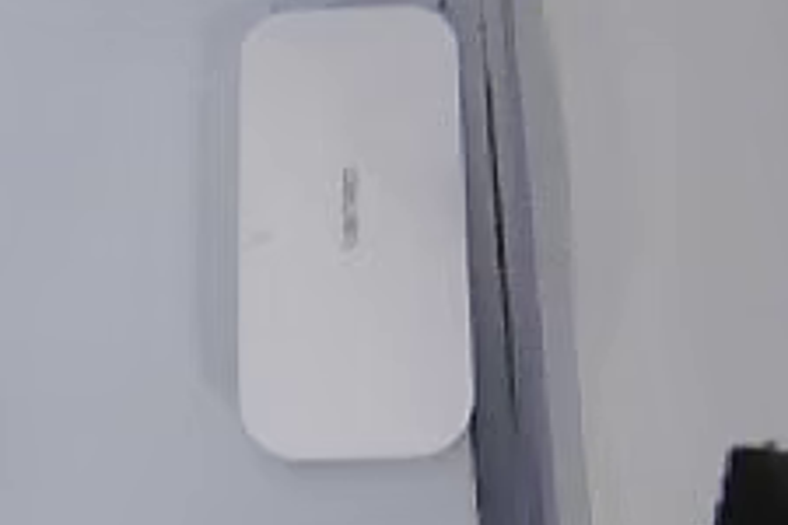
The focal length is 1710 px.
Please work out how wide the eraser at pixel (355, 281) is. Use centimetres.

Approximately 6.3 centimetres

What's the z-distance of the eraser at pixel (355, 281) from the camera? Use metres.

Approximately 0.472 metres

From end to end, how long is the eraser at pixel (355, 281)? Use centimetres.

Approximately 13.3 centimetres

